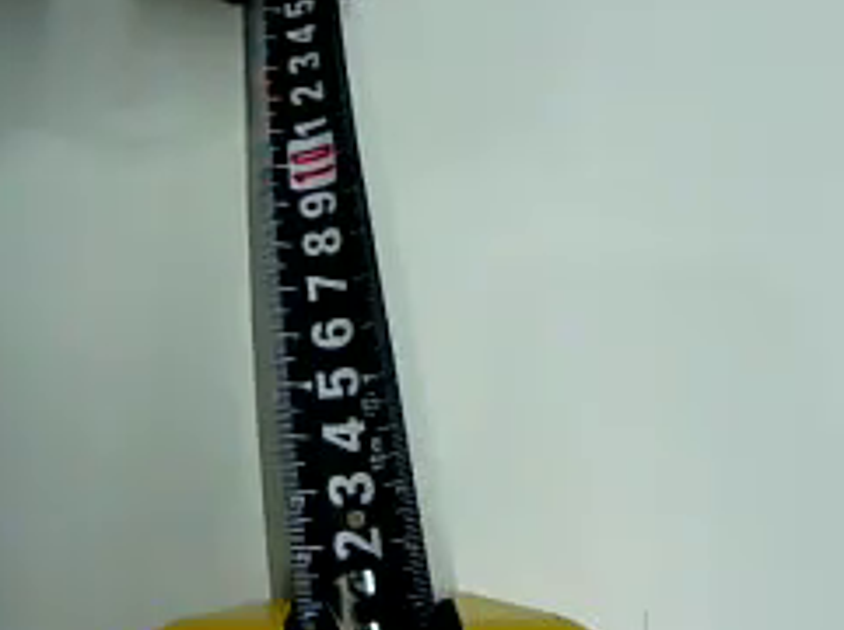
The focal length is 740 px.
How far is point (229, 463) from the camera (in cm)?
13.7
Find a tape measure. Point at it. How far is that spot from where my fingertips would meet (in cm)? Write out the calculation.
Where the fingertips would meet: pixel (369, 594), depth ≈ 12.5 cm
Tape measure: pixel (337, 453), depth ≈ 12.7 cm
Forward = object depth - fingertip depth = 12.7 - 12.5 = 0.2 cm
Right of the fingertips ≈ -0.6 cm
Down from the fingertips ≈ -2.7 cm
Straight-line distance = √(forward² + right² + down²) = √(0.2² + (-0.6)² + (-2.7)²) = 2.8 cm
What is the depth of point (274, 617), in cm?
9.7
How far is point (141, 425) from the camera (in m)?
0.14
